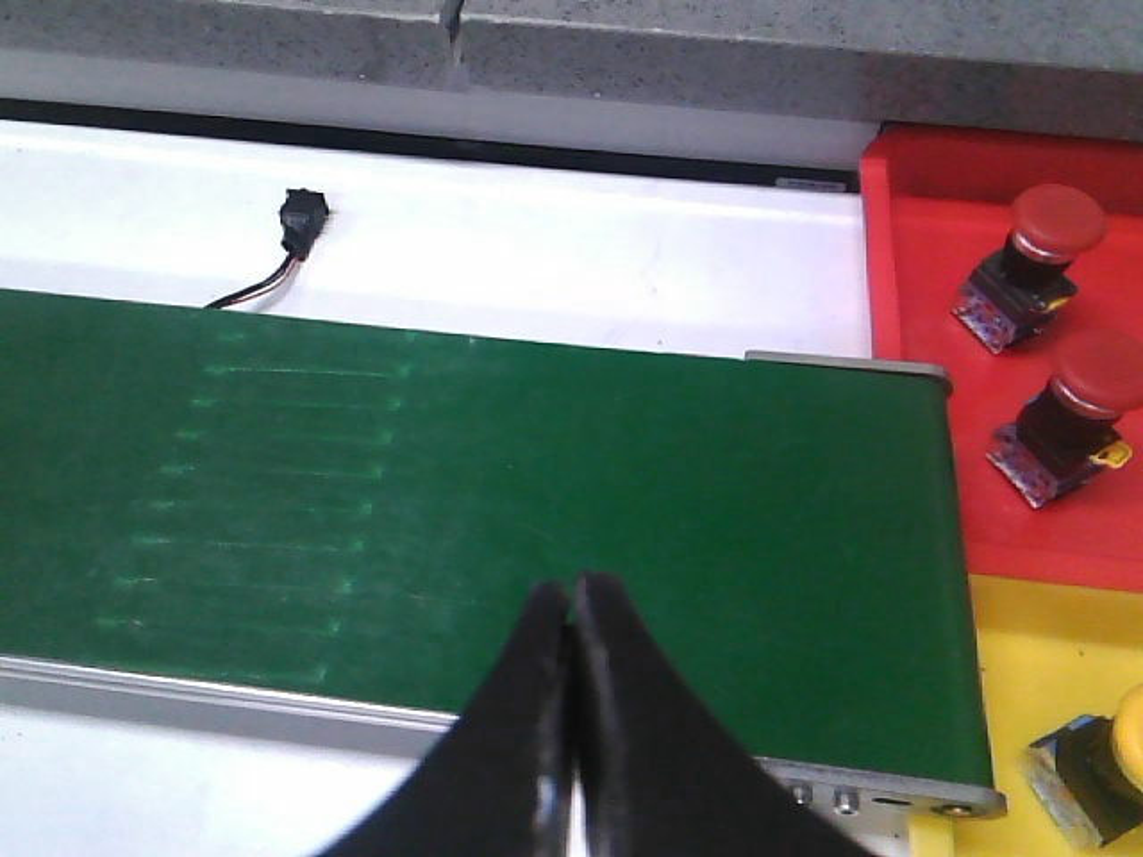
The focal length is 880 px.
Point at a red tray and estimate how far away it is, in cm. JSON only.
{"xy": [938, 186], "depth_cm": 46.9}
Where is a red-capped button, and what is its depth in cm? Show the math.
Pixel: (1061, 222)
Endpoints: (1029, 189), (1088, 248)
Apparent size = sqrt((1088 - 1029)^2 + (248 - 189)^2) = 83 px
Physical size ≈ 3.5 cm
Distance from the camera = focal length * physical size / apparent size = 880 * 3.5 / 83 = 37.1 cm
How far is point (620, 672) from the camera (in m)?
0.089
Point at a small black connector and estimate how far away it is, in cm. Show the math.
Pixel: (304, 213)
Endpoints: (288, 251), (312, 192)
Apparent size = sqrt((312 - 288)^2 + (251 - 192)^2) = 64 px
Physical size ≈ 3.6 cm
Distance from the camera = focal length * physical size / apparent size = 880 * 3.6 / 64 = 49.5 cm
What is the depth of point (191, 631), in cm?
28.8
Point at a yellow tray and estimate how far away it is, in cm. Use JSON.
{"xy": [1061, 647], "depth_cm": 34.5}
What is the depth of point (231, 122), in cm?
52.5
